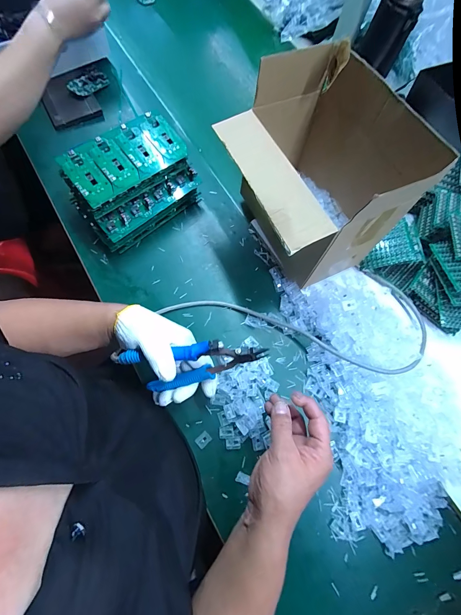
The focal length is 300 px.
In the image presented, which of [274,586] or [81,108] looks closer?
[274,586]

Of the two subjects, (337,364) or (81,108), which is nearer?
(337,364)

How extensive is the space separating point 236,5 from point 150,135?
0.777 metres

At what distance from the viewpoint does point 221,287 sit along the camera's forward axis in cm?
50.9

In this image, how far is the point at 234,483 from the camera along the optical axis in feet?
1.380

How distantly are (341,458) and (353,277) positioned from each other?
0.292 metres

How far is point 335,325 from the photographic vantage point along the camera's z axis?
0.463 meters

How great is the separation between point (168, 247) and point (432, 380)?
461mm

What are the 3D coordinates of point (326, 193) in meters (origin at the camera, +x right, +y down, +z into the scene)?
(0.169, -0.201, 0.518)

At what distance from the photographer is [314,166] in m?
0.519

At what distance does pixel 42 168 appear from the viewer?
1.893 feet

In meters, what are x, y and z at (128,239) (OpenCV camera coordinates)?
(-0.176, -0.117, 0.503)

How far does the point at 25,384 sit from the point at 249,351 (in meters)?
0.232

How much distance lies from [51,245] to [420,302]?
112.9 cm

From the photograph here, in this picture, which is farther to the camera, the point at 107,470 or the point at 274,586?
the point at 274,586

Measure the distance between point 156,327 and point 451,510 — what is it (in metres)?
0.494

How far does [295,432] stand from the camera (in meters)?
0.384

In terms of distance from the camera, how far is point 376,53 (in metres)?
0.642

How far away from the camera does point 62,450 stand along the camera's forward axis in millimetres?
248

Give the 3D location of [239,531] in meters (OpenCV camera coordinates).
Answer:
(0.010, 0.253, 0.341)

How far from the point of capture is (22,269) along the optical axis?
0.862 meters

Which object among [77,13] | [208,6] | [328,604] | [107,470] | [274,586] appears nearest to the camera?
[107,470]

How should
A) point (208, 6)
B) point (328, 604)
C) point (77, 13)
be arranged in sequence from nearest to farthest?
point (328, 604), point (77, 13), point (208, 6)
